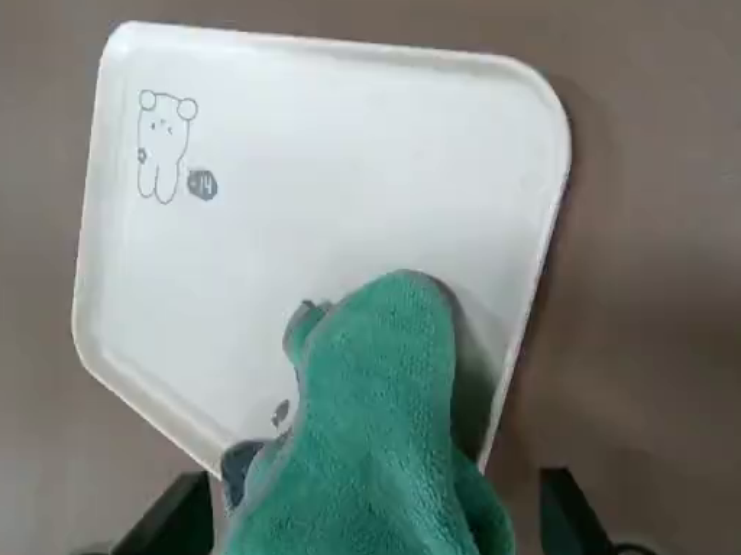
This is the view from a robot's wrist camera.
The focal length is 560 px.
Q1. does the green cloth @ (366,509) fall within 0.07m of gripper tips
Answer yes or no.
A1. yes

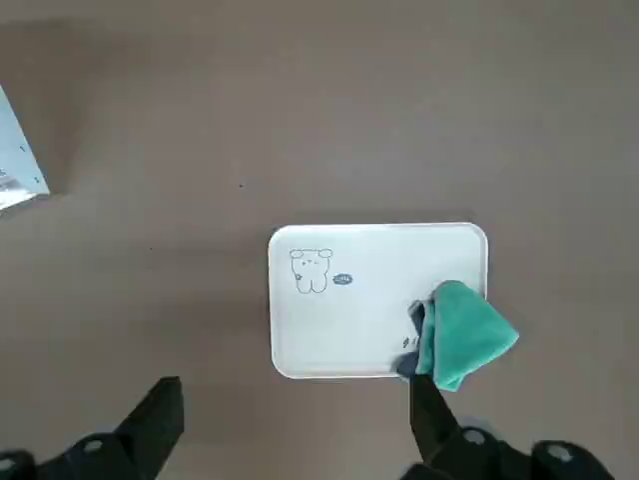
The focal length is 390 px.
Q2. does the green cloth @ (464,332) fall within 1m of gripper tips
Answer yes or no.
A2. yes

